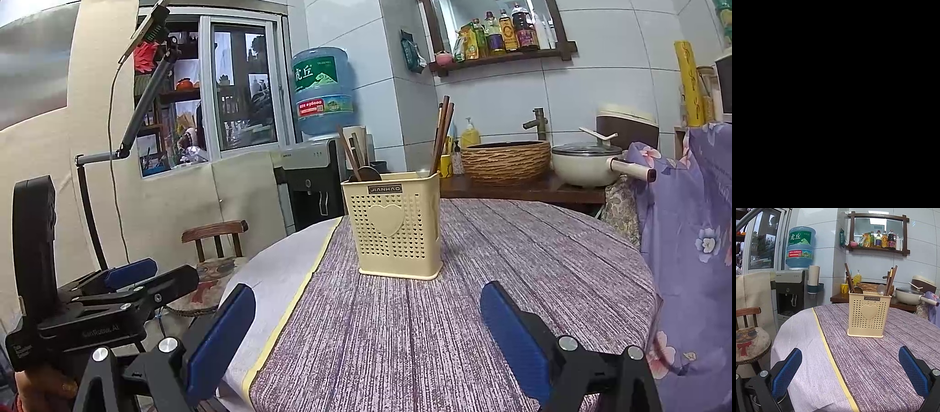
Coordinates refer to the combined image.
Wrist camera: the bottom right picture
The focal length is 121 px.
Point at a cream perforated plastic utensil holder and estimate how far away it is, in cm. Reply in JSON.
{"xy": [866, 315], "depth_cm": 39.6}
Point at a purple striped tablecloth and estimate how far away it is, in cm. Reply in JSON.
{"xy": [879, 358], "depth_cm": 31.0}
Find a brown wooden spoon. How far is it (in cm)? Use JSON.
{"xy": [857, 289], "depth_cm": 40.6}
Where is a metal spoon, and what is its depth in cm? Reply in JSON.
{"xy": [881, 289], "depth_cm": 42.1}
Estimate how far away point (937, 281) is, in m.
1.203
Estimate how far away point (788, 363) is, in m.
0.080
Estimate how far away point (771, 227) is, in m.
0.746
